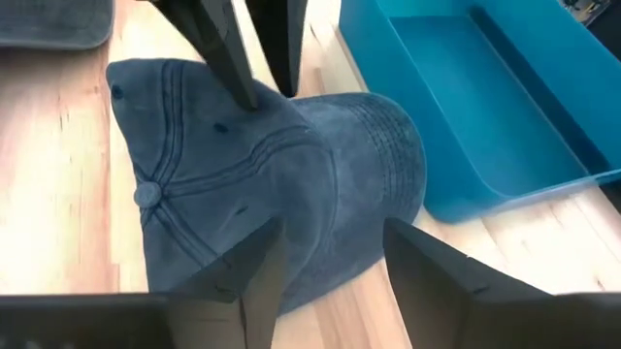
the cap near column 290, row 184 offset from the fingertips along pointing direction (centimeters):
5.6
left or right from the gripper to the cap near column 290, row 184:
left
